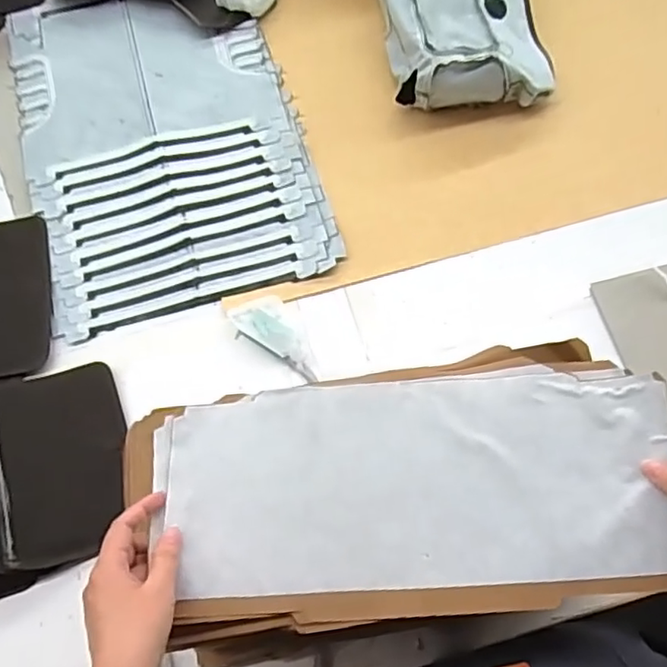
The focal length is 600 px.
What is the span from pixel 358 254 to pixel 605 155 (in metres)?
0.367

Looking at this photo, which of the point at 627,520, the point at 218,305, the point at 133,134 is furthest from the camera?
the point at 133,134

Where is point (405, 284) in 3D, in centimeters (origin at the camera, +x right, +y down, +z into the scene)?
(9.4, -6.2, 77.5)

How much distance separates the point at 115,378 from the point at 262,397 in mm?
286

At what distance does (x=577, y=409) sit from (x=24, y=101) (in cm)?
86.3

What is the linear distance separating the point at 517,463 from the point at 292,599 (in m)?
0.215

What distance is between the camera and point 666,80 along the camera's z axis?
84.5cm

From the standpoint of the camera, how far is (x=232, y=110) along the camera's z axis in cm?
85.6

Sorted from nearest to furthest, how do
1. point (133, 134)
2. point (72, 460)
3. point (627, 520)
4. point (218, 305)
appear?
point (627, 520) < point (72, 460) < point (218, 305) < point (133, 134)

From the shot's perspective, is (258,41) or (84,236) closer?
(84,236)

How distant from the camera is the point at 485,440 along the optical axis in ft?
1.655

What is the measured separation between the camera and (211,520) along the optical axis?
49.5cm

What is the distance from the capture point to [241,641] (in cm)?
60.0

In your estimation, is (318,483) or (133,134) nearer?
(318,483)

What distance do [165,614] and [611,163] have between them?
2.501 feet

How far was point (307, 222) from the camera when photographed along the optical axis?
2.615ft

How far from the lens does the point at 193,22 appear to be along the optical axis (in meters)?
0.912

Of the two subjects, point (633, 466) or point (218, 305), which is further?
point (218, 305)

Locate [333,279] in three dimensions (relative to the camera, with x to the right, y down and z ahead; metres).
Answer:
(0.001, -0.069, 0.781)

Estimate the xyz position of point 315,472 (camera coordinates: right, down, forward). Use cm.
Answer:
(-1.5, 12.1, 51.0)

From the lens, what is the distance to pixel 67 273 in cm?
79.7

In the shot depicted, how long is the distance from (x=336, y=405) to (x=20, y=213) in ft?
1.888

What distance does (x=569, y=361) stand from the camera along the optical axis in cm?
54.5
